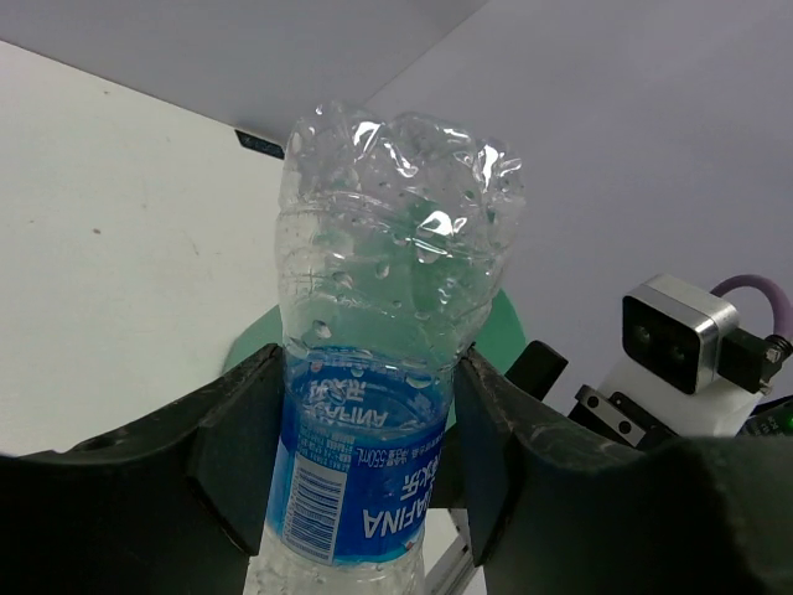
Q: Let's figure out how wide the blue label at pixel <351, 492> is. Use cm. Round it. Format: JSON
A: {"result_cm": 4}
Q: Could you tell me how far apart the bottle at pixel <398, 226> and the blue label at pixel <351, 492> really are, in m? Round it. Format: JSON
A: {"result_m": 0.07}
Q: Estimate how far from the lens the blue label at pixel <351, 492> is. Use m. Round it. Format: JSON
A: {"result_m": 0.12}
